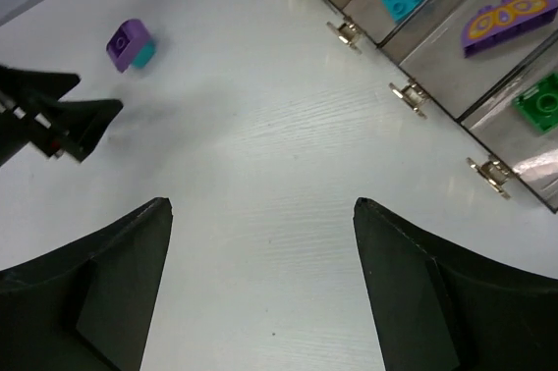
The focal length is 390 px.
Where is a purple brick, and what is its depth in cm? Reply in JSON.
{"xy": [132, 35], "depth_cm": 45.8}
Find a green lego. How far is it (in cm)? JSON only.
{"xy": [549, 103], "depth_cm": 26.8}
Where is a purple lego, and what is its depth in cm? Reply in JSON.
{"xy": [521, 15], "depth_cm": 26.8}
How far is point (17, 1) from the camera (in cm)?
67.5
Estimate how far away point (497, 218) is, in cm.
29.6
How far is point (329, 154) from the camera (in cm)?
36.8
